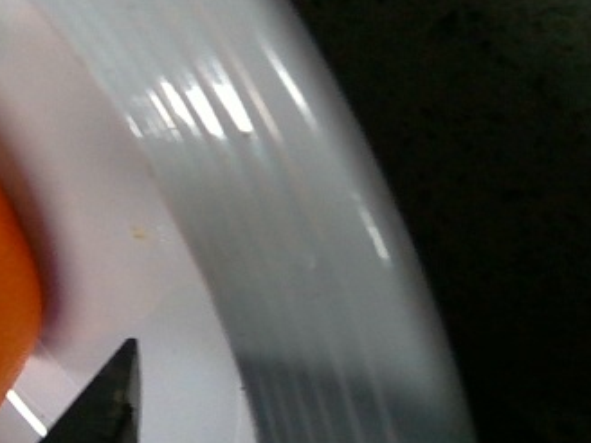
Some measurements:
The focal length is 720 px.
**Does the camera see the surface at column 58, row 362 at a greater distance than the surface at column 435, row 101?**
Yep

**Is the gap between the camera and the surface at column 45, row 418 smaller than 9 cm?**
Nope

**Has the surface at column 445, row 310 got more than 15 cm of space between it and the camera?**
Nope

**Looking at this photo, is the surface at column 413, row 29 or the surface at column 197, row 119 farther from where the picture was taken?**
The surface at column 413, row 29

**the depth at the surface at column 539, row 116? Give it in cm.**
8.0 cm

